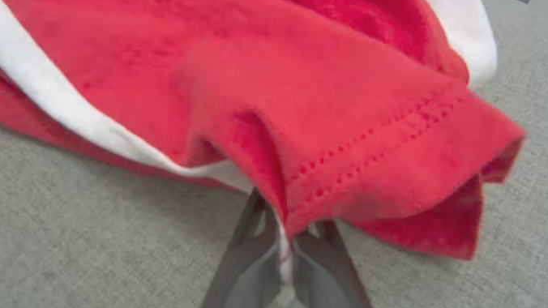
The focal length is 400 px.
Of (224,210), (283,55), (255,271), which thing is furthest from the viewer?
(224,210)

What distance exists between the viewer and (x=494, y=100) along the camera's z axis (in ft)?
0.623

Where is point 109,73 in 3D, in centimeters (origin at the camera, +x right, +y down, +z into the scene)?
(-5.3, -2.6, 12.7)

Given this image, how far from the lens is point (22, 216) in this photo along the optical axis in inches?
5.37

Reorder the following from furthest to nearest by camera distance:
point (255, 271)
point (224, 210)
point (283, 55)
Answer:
1. point (224, 210)
2. point (283, 55)
3. point (255, 271)

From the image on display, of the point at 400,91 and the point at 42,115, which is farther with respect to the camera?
the point at 42,115

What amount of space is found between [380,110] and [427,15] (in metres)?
0.065

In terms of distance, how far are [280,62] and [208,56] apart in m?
0.022

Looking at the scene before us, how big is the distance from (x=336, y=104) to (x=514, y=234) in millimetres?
95

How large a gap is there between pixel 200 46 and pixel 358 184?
2.75 inches

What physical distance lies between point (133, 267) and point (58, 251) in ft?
0.085

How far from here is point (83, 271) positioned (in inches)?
4.96

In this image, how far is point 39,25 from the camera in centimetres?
13.5

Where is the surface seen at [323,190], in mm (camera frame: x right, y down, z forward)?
(10, 7, 82)

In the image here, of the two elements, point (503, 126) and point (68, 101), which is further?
point (68, 101)

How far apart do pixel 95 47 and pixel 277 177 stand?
0.084m

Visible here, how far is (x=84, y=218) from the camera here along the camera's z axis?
0.449 ft

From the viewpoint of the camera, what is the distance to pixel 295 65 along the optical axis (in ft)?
0.351

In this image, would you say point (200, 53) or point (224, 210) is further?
point (224, 210)

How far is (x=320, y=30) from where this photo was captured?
0.112m

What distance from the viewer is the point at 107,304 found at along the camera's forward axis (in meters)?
0.120

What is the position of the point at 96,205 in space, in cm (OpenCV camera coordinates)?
(-6.2, 1.8, 14.0)

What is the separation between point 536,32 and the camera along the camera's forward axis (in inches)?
9.87
